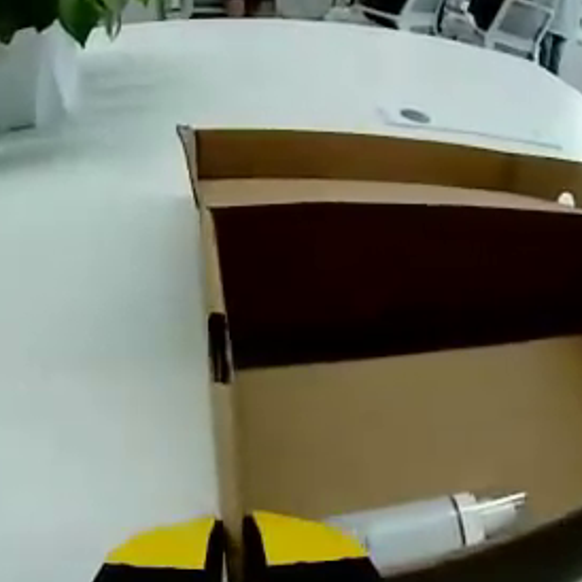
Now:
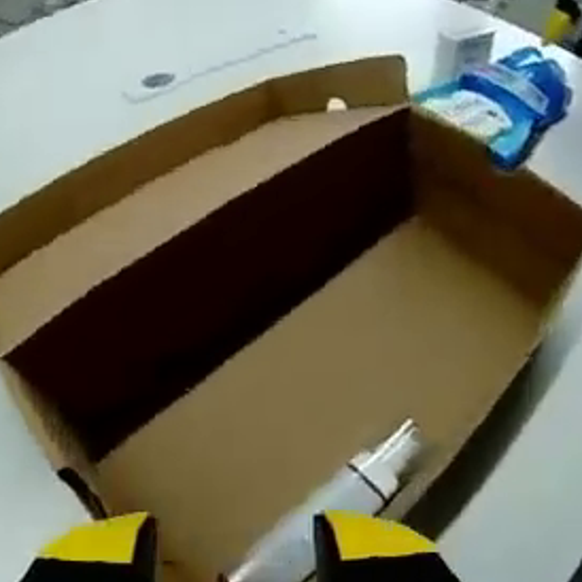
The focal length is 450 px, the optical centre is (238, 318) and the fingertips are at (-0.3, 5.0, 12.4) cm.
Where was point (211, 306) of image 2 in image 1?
[394, 295]
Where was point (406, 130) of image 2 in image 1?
out of view
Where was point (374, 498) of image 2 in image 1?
[457, 540]
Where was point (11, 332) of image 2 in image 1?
[220, 203]
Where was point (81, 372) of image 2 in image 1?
[259, 276]
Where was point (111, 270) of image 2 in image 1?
[334, 200]
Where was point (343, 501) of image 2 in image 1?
[430, 530]
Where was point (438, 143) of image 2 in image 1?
out of view
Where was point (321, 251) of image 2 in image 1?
[503, 312]
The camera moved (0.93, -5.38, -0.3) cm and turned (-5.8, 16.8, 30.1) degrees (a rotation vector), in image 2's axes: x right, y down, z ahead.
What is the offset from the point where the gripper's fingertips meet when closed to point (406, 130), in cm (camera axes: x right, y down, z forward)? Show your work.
Match in image 1: out of view, so can't triangulate
Estimated depth ≈ 27.5 cm
Right of the camera ≈ 11.6 cm
Down from the camera ≈ -13.0 cm
From the fingertips = (right, down, depth) − fingertips = (11.6, -13.0, 27.5) − (-0.3, 5.0, 12.4) = (11.9, -18.0, 15.1) cm
Between the fingers? no
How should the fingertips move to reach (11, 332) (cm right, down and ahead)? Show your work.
Match in image 1: (220, 203)
Lens distortion: large, but it mostly cancels out here
Corrected for the turn = (220, 203) rotated by (5.8, -16.8, -30.1) degrees = (10, 208)
Shift in y = 208 − 332 = -124 px
Pixels from centre = 208 − 318 = -110 px
Depth = (focal length × move down − pixels from centre × move ahead) / shift = (450 × (-5.38) − (-110) × (-0.3)) / (-124) = (-2421 − 33) / (-124) = -2454 / (-124) = 19.8 cm
Right of the camera ≈ -11.0 cm
Down from the camera ≈ 0.7 cm
From the fingertips = (right, down, depth) − fingertips = (-11.0, 0.7, 19.8) − (-0.3, 5.0, 12.4) = (-10.7, -4.3, 7.4) cm
Between the fingers? no
